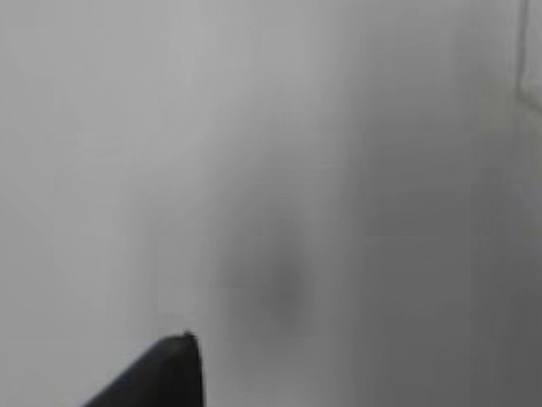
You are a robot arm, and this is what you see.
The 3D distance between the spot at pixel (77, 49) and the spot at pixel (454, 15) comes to 9.2 cm.
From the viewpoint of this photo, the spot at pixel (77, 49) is 19.9 cm away.
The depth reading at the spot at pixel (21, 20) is 19.9 cm.
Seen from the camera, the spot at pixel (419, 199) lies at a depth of 20.2 cm.
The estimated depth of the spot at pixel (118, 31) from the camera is 19.8 cm.
